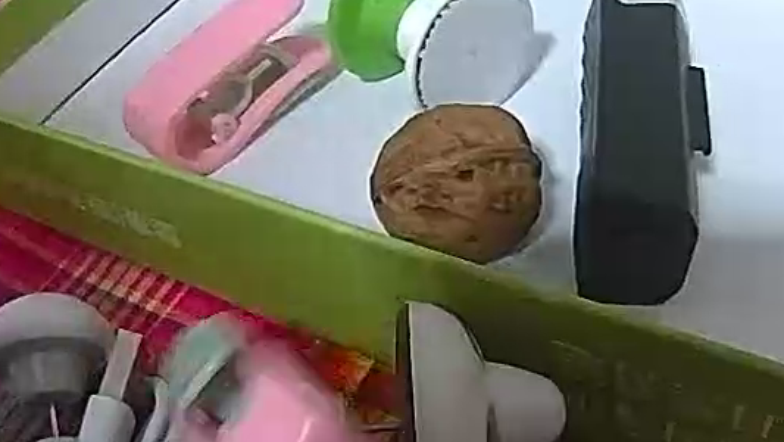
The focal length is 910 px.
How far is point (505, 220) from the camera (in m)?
0.156
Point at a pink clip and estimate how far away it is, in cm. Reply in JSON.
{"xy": [234, 71], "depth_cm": 18.7}
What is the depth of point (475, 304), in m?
0.127
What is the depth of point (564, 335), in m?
0.123
